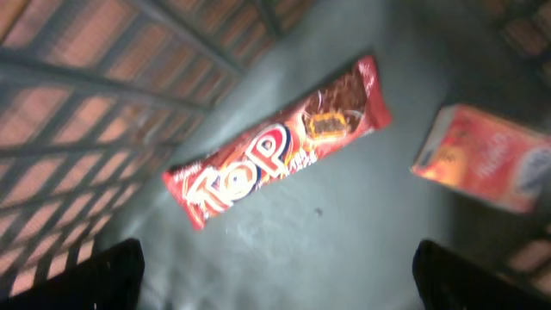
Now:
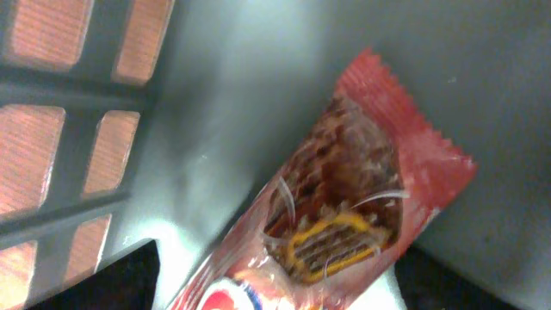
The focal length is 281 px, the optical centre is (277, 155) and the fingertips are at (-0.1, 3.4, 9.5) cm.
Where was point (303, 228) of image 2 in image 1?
[320, 113]
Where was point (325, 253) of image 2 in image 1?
[324, 127]
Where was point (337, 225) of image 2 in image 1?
[334, 118]
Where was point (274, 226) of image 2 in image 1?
[309, 109]
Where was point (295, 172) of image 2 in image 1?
[326, 90]
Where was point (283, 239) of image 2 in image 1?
[311, 115]
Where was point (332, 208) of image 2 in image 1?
[334, 109]
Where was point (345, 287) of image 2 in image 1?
[326, 145]
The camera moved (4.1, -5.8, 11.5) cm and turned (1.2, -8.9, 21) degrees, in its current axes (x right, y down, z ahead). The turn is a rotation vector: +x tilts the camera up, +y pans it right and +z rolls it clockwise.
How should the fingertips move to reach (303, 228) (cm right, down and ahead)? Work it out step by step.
In image 1: (320, 113)
Lens distortion: small
With the camera's turn undone = (320, 113) rotated by (-1.2, 8.9, -21) degrees = (347, 97)
Disparity in y = 97 - 228 = -131 px
Pixels from centre = 97 - 155 = -58 px
Depth = (focal length * move down - pixels from centre * move ahead) / disparity = (281 * (-5.8) - (-58) * 11.5) / (-131) = (-1629.8 - (-667)) / (-131) = -962.8 / (-131) = 7.3 cm
Right of the camera = (x - centre x) * depth / focal length = (303 - 277) * 7.3 / 281 = 0.7 cm
Down from the camera = (y - centre y) * depth / focal length = (228 - 155) * 7.3 / 281 = 1.9 cm
From the fingertips = (right, down, depth) - fingertips = (0.7, 1.9, 7.3) - (-0.1, 3.4, 9.5) = (0.8, -1.5, -2.2) cm
If I closed now, would that point be between the fingertips? no
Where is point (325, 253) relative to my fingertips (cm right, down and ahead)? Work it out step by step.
In image 1: (324, 127)
Lens distortion: small
With the camera's turn undone = (324, 127) rotated by (-1.2, 8.9, -21) degrees = (356, 108)
Disparity in y = 108 - 253 = -145 px
Pixels from centre = 108 - 155 = -47 px
Depth = (focal length * move down - pixels from centre * move ahead) / disparity = (281 * (-5.8) - (-47) * 11.5) / (-145) = (-1629.8 - (-540.5)) / (-145) = -1089.3 / (-145) = 7.5 cm
Right of the camera = (x - centre x) * depth / focal length = (325 - 277) * 7.5 / 281 = 1.3 cm
Down from the camera = (y - centre y) * depth / focal length = (253 - 155) * 7.5 / 281 = 2.6 cm
From the fingertips = (right, down, depth) - fingertips = (1.3, 2.6, 7.5) - (-0.1, 3.4, 9.5) = (1.4, -0.8, -2.0) cm
If I closed now, would that point be between the fingertips? maybe
